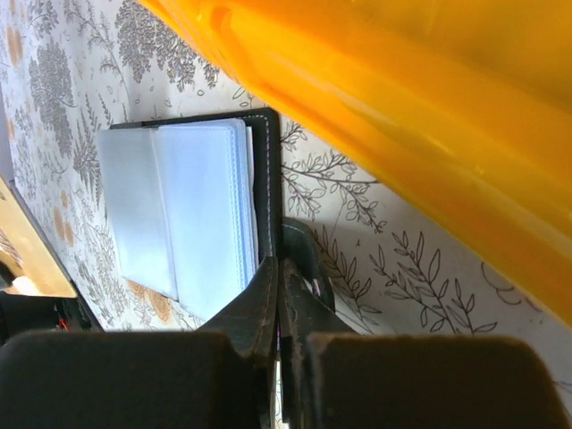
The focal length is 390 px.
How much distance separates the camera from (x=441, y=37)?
95 mm

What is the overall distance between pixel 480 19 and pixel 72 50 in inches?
12.16

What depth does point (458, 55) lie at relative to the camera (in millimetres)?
93

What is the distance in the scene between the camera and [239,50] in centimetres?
8.8

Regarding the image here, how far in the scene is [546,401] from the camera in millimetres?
30

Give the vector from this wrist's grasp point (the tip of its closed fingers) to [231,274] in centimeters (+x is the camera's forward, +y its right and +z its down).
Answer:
(1.9, -2.1, 0.6)

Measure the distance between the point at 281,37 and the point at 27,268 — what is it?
0.181m

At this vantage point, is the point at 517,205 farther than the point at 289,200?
No

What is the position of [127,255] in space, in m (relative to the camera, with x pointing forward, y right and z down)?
(0.243, -0.101, 0.026)

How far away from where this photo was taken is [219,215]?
0.166 metres

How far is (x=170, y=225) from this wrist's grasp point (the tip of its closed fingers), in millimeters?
79

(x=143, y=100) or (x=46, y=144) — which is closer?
(x=143, y=100)

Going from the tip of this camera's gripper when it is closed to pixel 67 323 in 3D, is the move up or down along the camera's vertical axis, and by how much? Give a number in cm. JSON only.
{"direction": "down", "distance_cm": 10.8}

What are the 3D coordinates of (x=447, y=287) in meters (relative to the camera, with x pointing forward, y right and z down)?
(0.108, 0.045, 0.020)

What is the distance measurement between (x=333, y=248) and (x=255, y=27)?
80 millimetres

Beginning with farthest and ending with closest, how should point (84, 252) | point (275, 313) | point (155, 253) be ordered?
point (84, 252), point (155, 253), point (275, 313)

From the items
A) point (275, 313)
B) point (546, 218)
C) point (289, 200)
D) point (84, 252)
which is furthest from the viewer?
point (84, 252)

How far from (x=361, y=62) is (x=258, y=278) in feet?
0.242

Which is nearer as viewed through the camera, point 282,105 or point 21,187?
point 282,105

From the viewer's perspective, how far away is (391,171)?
0.239ft

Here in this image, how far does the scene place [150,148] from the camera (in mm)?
198

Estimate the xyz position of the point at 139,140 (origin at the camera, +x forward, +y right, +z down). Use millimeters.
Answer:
(204, -77, -39)

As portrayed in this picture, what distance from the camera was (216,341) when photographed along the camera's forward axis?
3.5 centimetres

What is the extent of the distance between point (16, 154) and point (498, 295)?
0.666m

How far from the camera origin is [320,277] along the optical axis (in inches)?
5.41

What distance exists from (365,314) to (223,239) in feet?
0.225

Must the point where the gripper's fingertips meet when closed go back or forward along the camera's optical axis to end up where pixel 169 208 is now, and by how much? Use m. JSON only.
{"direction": "forward", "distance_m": 0.049}
